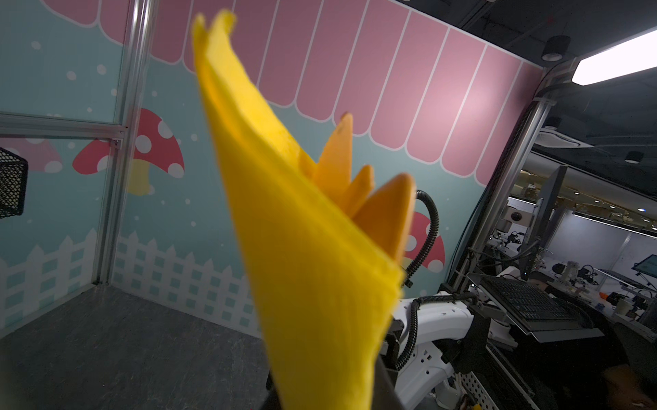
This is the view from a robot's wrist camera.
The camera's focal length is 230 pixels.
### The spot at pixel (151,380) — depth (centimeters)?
It's about 50.1 cm away.

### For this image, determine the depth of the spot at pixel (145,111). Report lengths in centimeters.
Looks like 62.9 cm.

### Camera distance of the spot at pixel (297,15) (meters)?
Maybe 0.572 m.

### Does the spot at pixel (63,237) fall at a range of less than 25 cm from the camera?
no

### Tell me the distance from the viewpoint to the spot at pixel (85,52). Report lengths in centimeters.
The depth is 49.8 cm.

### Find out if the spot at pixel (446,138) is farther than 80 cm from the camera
no

